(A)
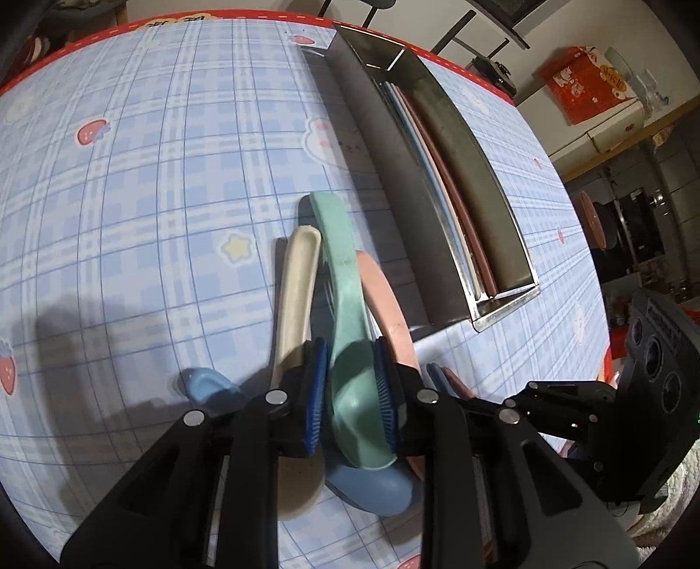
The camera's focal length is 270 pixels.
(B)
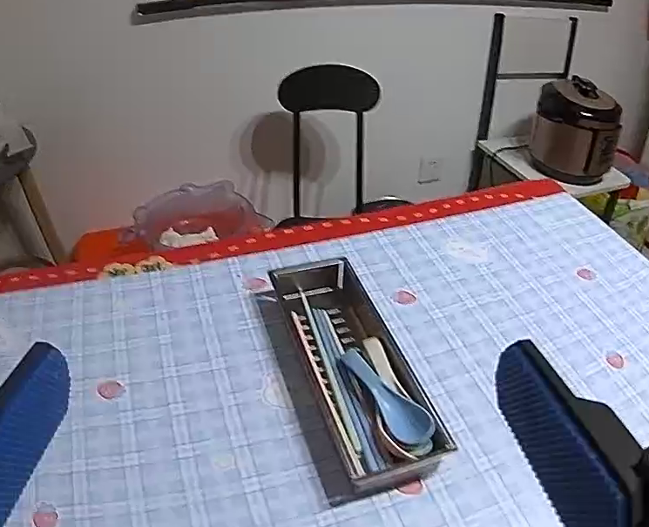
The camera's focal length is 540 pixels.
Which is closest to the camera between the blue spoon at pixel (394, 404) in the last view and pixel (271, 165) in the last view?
the blue spoon at pixel (394, 404) in the last view
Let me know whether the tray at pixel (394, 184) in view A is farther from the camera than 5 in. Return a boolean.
true
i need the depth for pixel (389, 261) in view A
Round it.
6 in
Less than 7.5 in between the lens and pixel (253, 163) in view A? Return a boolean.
true
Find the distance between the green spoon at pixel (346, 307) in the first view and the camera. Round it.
5 in
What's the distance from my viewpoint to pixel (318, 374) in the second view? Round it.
20 in
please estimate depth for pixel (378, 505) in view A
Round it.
4 in
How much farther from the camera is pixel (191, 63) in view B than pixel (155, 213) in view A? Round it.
46 in
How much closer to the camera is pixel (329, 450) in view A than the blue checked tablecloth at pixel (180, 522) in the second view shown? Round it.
12 in
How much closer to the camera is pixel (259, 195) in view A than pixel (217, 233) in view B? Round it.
51 in
